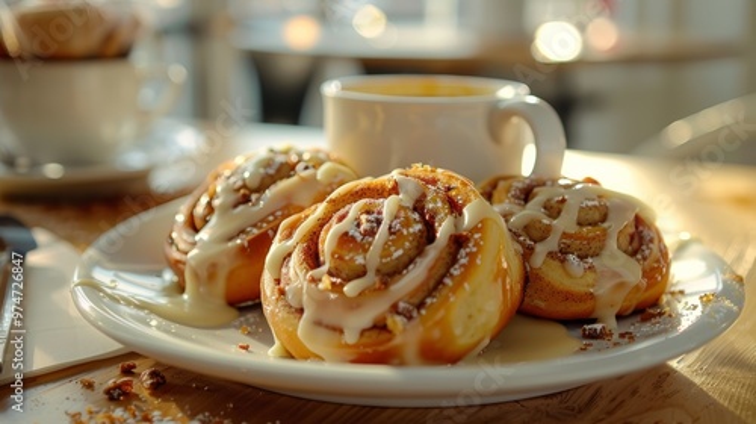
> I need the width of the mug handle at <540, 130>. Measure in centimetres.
3.0 centimetres
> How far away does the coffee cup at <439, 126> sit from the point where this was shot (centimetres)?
69.7 centimetres
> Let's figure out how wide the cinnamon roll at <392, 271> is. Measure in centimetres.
9.2 centimetres
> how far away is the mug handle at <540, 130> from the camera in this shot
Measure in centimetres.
65.5 centimetres
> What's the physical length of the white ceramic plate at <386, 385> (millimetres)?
223 millimetres
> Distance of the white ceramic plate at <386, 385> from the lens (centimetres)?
48.3 centimetres
